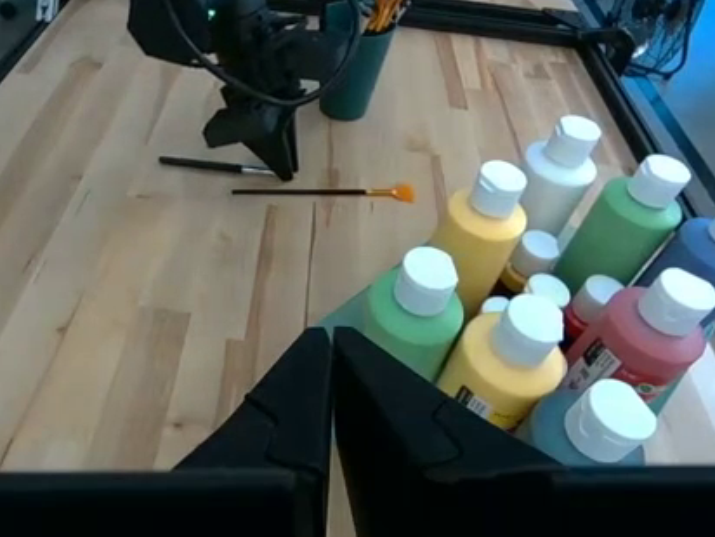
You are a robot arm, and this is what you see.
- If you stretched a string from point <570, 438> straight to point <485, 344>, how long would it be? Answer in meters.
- About 0.054 m.
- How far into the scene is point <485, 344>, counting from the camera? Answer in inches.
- Its depth is about 11.0 in.
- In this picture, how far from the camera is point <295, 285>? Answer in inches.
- 18.3 in, roughly.
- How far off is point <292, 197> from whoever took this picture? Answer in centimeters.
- The depth is 53.4 cm.
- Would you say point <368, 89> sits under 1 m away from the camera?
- yes
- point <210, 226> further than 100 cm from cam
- no
